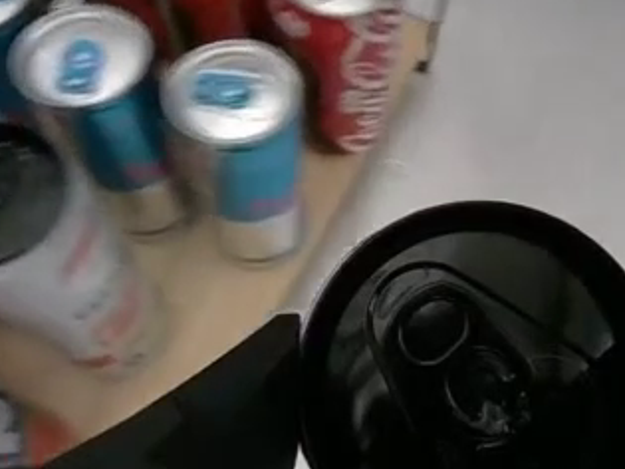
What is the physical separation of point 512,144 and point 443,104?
61 millimetres

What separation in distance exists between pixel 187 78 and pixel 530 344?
22.1cm

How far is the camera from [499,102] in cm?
48.5

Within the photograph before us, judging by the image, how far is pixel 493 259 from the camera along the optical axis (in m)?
0.096

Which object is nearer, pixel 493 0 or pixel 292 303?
pixel 292 303

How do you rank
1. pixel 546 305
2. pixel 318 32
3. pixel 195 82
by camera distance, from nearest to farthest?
pixel 546 305 < pixel 195 82 < pixel 318 32

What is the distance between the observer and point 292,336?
95 mm

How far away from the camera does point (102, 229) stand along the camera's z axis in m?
0.251

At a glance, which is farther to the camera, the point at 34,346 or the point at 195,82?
the point at 34,346

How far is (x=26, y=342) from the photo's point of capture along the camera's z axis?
1.194 feet

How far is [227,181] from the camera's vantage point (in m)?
0.287

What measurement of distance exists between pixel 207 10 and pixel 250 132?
0.109m

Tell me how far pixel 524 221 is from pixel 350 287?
1.13 inches

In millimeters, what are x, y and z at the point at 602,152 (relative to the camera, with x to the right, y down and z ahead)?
(221, -63, 465)

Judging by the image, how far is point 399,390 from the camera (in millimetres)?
95

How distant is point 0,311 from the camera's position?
0.826 ft

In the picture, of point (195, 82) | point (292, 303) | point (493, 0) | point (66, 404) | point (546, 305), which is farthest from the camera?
point (493, 0)

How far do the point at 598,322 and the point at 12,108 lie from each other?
305 millimetres

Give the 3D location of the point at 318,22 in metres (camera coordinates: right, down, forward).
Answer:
(0.004, -0.102, 0.312)

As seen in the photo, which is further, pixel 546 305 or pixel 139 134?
pixel 139 134

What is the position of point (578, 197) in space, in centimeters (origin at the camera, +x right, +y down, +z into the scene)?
(19.4, -2.7, 44.8)

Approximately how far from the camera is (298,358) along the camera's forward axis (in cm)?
9.2

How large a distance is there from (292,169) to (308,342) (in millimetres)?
216
